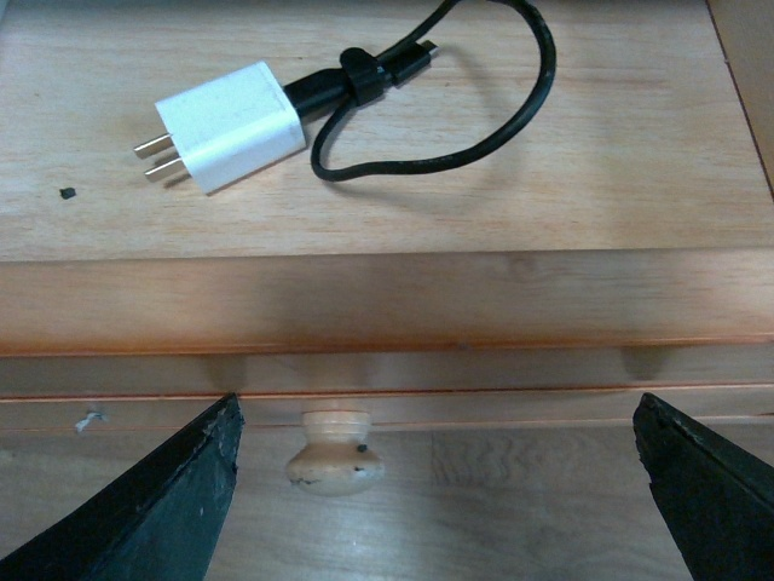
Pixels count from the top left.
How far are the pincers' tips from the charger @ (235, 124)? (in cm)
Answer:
About 12.4 cm.
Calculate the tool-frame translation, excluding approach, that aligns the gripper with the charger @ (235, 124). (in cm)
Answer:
Left: 6.2 cm; up: 3.8 cm.
